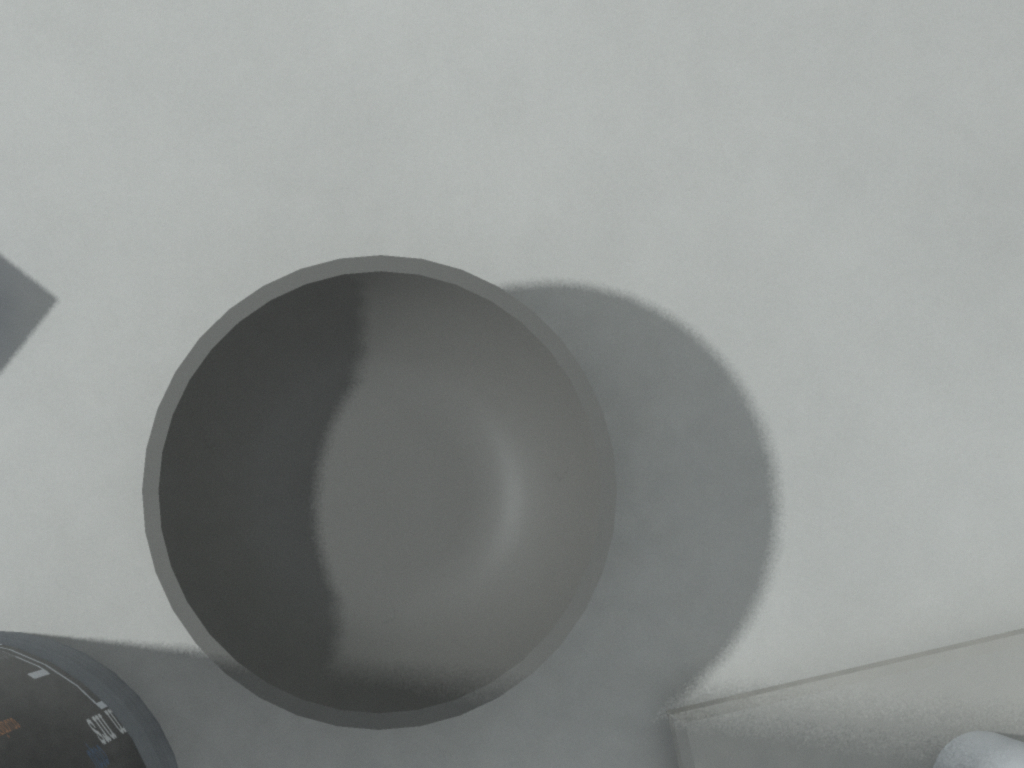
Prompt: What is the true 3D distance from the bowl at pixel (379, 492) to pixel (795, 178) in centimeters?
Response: 10

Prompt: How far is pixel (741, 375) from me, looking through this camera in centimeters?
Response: 47

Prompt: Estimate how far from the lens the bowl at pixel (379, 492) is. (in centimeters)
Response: 47

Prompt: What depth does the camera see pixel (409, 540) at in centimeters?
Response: 47

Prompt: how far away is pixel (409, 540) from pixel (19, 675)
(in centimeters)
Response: 10

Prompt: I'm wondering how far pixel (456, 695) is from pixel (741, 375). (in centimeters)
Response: 9

